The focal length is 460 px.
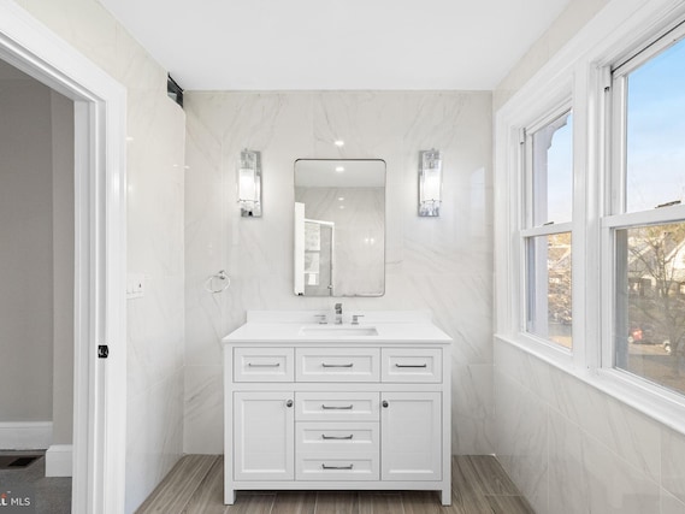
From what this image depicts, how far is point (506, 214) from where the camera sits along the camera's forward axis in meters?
2.81

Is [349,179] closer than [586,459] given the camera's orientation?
No

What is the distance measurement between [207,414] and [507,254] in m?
2.15

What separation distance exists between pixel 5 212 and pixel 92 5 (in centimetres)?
180

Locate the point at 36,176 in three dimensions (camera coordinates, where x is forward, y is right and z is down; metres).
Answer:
(3.06, -2.04, -0.54)

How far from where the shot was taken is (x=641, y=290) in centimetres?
168

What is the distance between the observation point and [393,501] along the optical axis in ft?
8.02

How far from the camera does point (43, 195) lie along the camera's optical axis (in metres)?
3.07

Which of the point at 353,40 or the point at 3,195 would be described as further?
the point at 3,195

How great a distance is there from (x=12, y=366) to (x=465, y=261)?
121 inches

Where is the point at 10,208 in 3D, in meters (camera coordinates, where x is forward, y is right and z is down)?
(3.05, -2.22, -0.32)

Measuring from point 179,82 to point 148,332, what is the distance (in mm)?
1549

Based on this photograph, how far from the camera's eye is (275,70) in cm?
269

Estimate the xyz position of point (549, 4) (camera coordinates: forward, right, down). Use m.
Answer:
(2.02, 0.90, -1.10)

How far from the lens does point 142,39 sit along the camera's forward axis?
233cm

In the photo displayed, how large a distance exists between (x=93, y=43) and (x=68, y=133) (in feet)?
2.97

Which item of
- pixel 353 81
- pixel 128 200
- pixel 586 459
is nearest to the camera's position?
pixel 586 459

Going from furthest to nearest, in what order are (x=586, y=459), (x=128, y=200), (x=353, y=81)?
(x=353, y=81)
(x=128, y=200)
(x=586, y=459)

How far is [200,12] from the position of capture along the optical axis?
6.81ft

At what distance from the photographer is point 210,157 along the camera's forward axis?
118 inches

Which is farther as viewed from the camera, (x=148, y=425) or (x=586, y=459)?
(x=148, y=425)

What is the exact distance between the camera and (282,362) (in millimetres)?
2401

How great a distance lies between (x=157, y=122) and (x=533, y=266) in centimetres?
226
